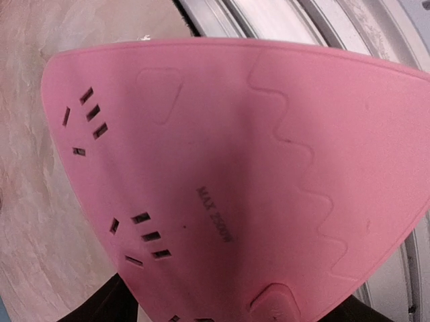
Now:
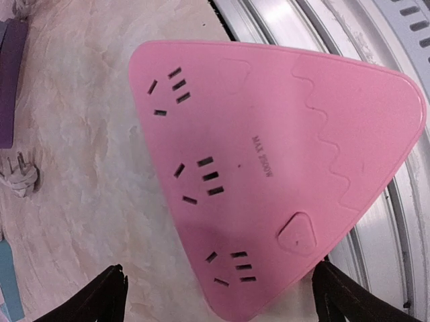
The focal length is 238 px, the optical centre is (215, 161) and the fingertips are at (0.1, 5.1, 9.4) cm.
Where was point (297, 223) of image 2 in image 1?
[273, 299]
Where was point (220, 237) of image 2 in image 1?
[179, 303]
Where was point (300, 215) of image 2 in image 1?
[276, 289]
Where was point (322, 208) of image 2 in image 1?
[307, 276]
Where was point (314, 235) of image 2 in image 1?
[297, 307]
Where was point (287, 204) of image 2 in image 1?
[257, 274]
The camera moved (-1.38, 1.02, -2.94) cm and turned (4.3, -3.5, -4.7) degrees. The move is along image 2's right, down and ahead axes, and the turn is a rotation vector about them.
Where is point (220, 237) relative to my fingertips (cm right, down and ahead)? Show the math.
Match in image 1: (179, 303)
Lens distortion: too large to triangulate
Estimated depth ≈ 9.7 cm
Right of the camera = (x - centre x) × depth / focal length = (220 - 215) × 9.7 / 238 = 0.2 cm
Down from the camera = (y - centre y) × depth / focal length = (237 - 161) × 9.7 / 238 = 3.1 cm
Offset = (right, down, depth) - fingertips = (0.2, 3.1, 9.7) - (0.1, 5.1, 9.4) = (0.1, -2.0, 0.3) cm
Is that point where the fingertips would close? maybe
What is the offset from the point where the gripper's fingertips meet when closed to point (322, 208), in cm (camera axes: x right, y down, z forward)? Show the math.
Match in image 1: (307, 276)
Lens distortion: significant, but it mostly cancels in the depth
With the camera's turn undone = (307, 276) rotated by (-4.3, 3.5, 4.7) degrees = (317, 311)
Disparity in y = 311 - 208 = 103 px
Pixels from centre = 311 - 161 = 150 px
Depth = (focal length × move down - pixels from centre × move ahead) / disparity = (238 × 1.02 - 150 × (-2.94)) / 103 = (242.76 - (-441)) / 103 = 683.76 / 103 = 6.6 cm
Right of the camera ≈ 3.3 cm
Down from the camera ≈ 1.4 cm
Offset = (right, down, depth) - fingertips = (3.3, 1.4, 6.6) - (0.1, 5.1, 9.4) = (3.2, -3.7, -2.8) cm
Is that point where the fingertips would close? no
